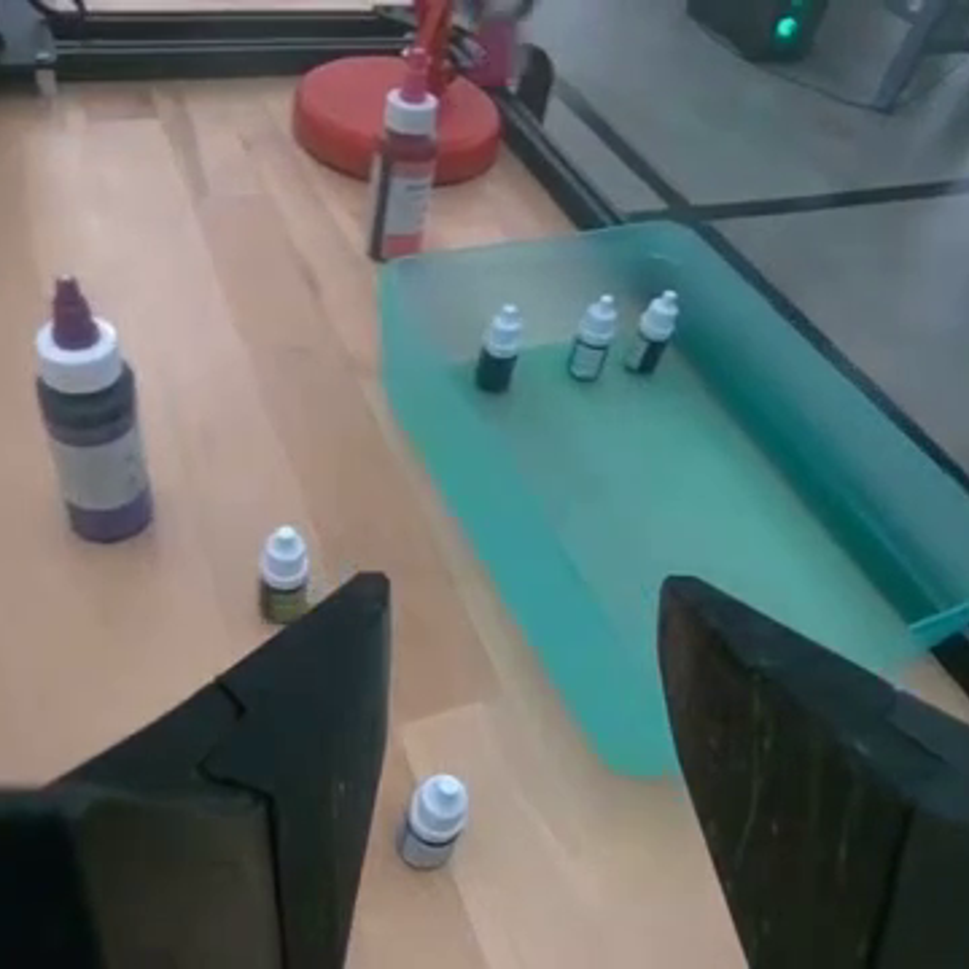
In a 1x2 grid whose cells are indexed by decreasing x, which cell contains the purple-capped bottle at 84,380, column 0 or column 1?
column 1

If you scanned the image starting at its right edge, which would you reach last, the purple-capped bottle at 84,380 or the small whitish bottle at 598,321?
the purple-capped bottle

Suppose the small whitish bottle at 598,321 and the purple-capped bottle at 84,380 traded spots. Would the small whitish bottle at 598,321 then be farther from the camera than the purple-capped bottle at 84,380?
no

